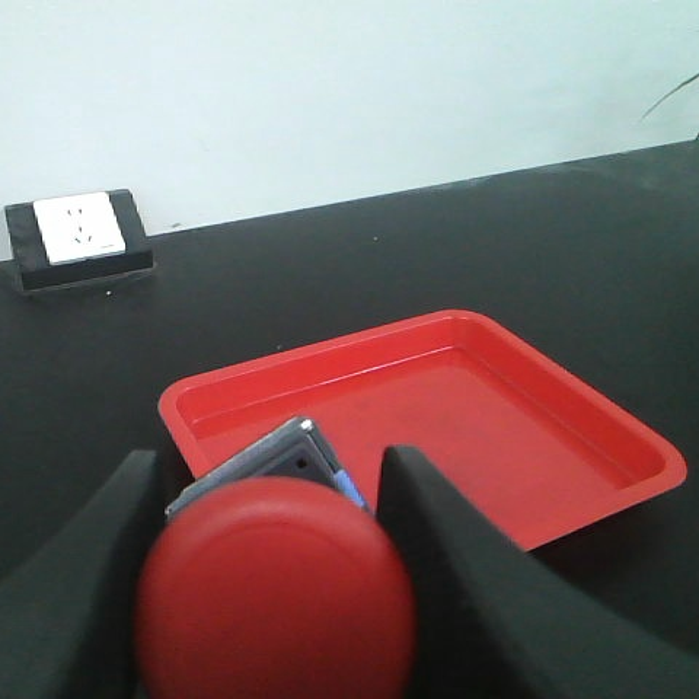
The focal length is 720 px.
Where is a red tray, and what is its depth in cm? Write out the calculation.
Position in the image: (642, 455)
Opposite edges: (222, 369), (687, 471)
Size in the image = √((687 - 222)² + (471 - 369)²) = 476 px
True size ≈ 35.7 cm
Depth = focal length × true size / size in the image = 720 × 35.7 / 476 = 54.0 cm
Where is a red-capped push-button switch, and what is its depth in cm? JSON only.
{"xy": [274, 590], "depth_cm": 8.0}
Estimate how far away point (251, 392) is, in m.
0.614
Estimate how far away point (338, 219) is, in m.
0.974
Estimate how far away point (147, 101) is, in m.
0.846
